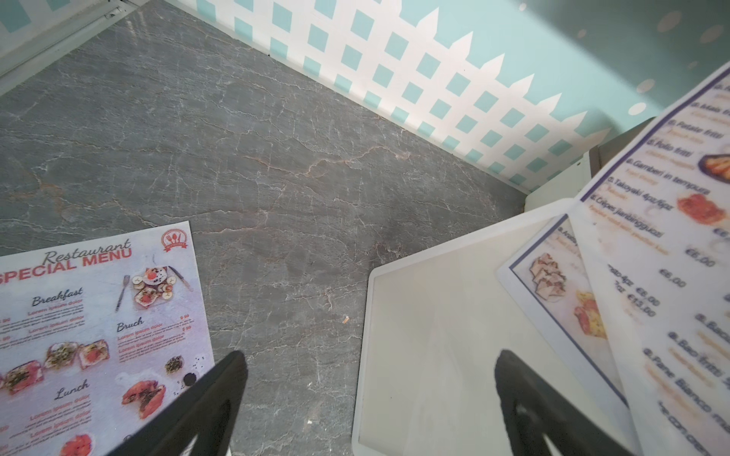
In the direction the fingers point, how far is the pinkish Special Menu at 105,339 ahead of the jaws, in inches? 3.2 inches
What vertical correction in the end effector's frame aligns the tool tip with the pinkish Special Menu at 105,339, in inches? 3.3 inches down
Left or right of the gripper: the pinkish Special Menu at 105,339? left
